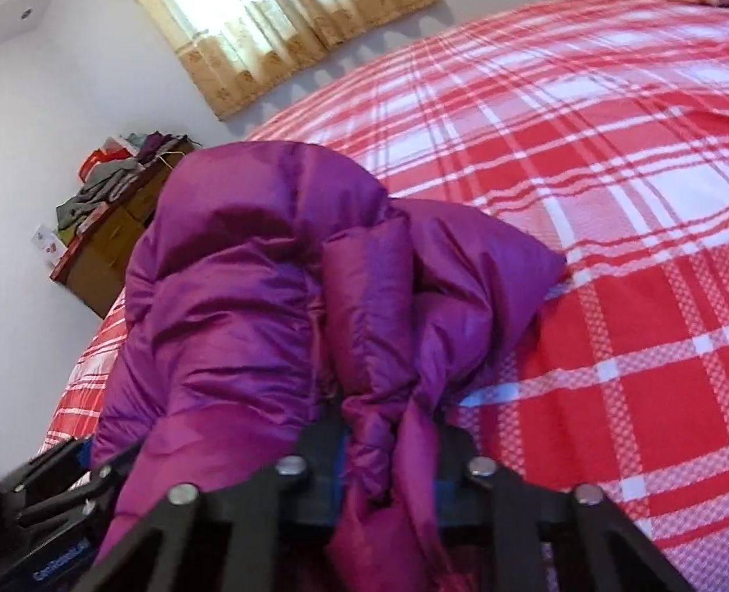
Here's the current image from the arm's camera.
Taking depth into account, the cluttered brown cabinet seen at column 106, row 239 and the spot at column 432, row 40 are 1.636 meters apart.
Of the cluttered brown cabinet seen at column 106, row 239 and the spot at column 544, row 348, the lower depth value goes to the spot at column 544, row 348.
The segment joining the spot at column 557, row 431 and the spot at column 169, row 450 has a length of 0.120 meters.
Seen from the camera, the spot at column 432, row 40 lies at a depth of 0.825 meters.
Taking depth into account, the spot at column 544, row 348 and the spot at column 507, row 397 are 0.023 meters apart.
